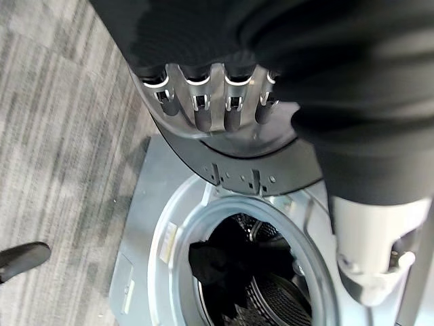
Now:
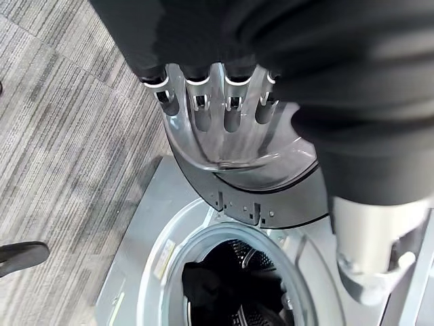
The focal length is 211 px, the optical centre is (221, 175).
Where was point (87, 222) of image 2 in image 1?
[84, 215]
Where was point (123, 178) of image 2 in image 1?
[112, 165]
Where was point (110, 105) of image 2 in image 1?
[82, 85]
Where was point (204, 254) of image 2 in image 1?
[208, 232]
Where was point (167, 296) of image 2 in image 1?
[176, 278]
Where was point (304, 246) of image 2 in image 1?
[312, 209]
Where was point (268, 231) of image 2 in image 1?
[271, 199]
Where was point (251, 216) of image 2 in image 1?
[250, 185]
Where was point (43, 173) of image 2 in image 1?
[25, 170]
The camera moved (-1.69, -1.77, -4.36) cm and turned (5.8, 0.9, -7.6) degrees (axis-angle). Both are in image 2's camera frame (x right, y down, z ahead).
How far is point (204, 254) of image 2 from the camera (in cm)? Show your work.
In image 1: (208, 232)
Lens distortion: small
Corrected for the turn = (208, 232) rotated by (-5.8, -0.9, 7.6) degrees = (195, 253)
Disparity in x = 195 - 204 = -9 px, too small to triangulate
Estimated depth ≈ 52.9 cm
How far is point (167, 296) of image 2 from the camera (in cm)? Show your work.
In image 1: (176, 278)
Lens distortion: small
Corrected for the turn = (176, 278) rotated by (-5.8, -0.9, 7.6) degrees = (154, 299)
Disparity in x = 154 - 167 = -13 px
Pixels from centre = 154 - 221 = -67 px
Depth = (focal length × move right - pixels from centre × move ahead) / disparity = (211 × (-1.69) - (-67) × (-4.36)) / (-13) = (-356.59 - 292.12) / (-13) = -648.71 / (-13) = 49.9 cm
